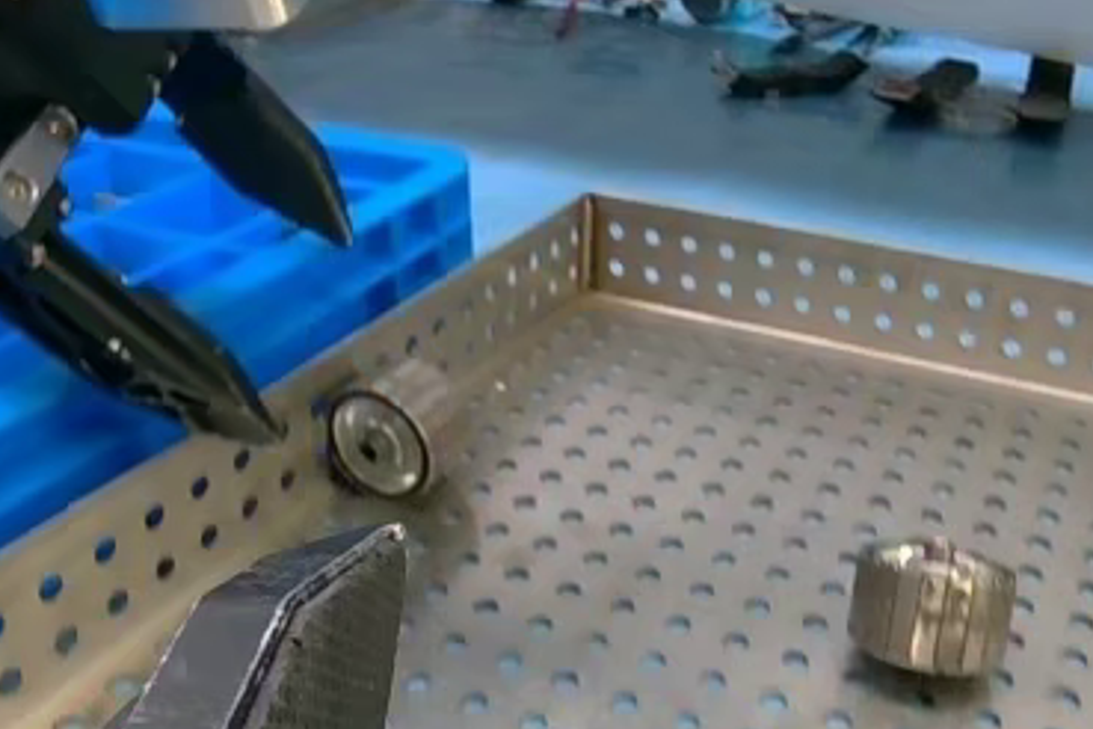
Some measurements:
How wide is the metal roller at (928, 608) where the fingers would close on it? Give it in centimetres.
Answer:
Approximately 3.4cm.
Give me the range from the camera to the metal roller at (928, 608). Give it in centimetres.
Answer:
About 25.3cm.
